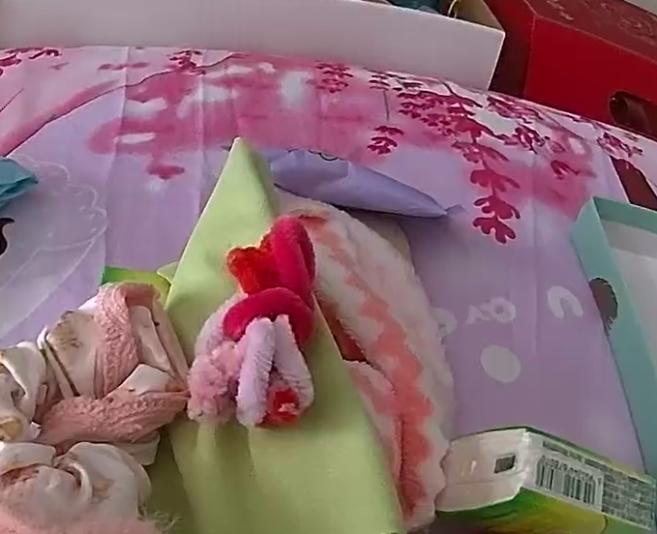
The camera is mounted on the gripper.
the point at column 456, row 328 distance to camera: 25 centimetres
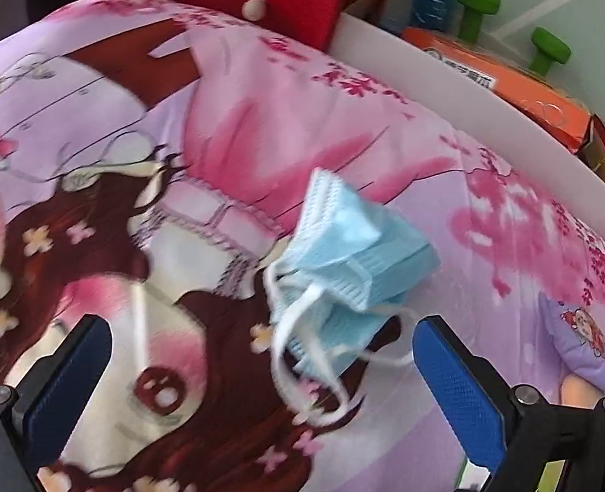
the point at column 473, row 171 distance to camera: 26 centimetres
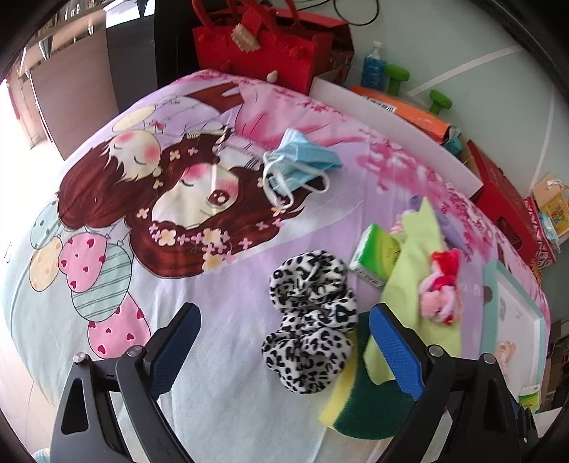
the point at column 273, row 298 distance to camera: 14 centimetres
